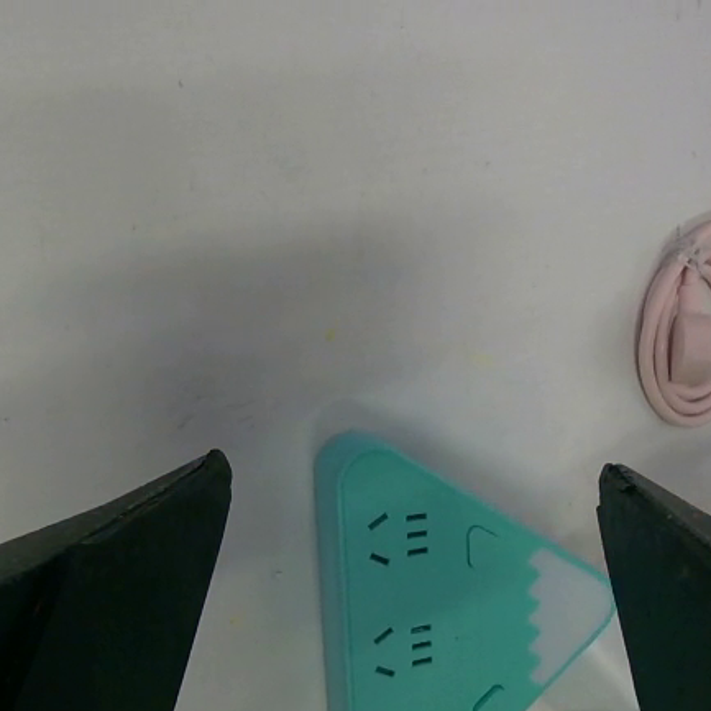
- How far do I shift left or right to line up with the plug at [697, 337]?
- 13.1 centimetres to the right.
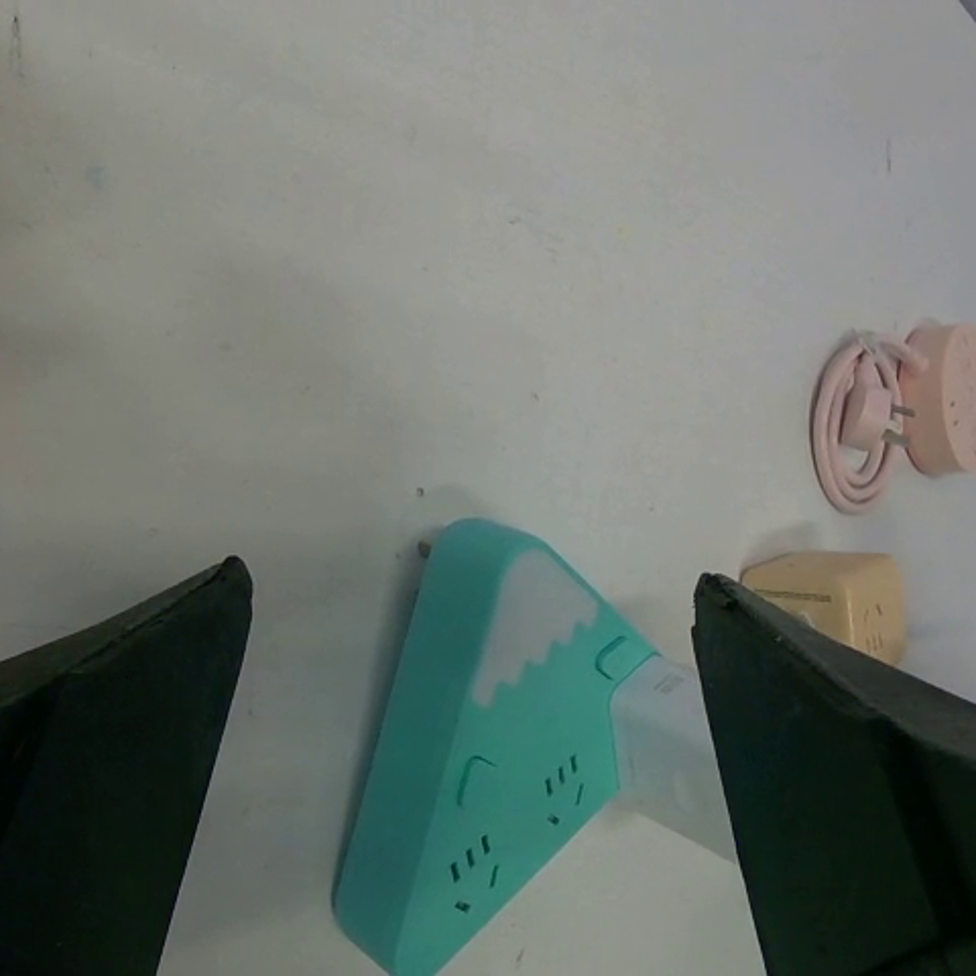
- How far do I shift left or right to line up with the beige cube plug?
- 15.8 centimetres to the right.
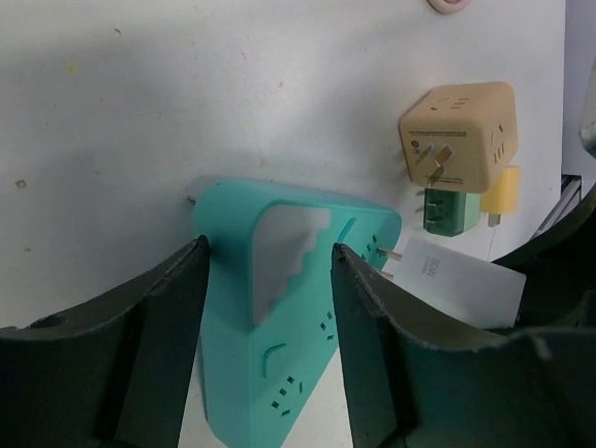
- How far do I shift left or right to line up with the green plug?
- 12.8 centimetres to the right.
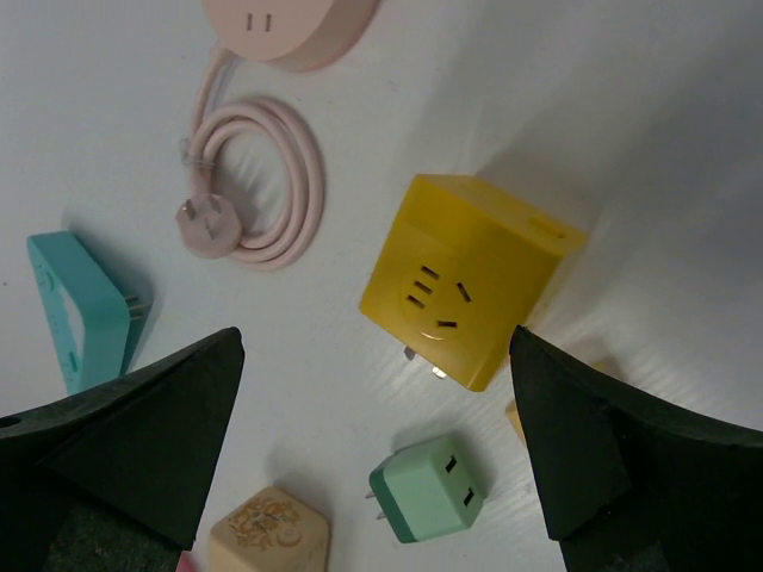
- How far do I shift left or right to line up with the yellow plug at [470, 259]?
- 3.2 centimetres to the right.
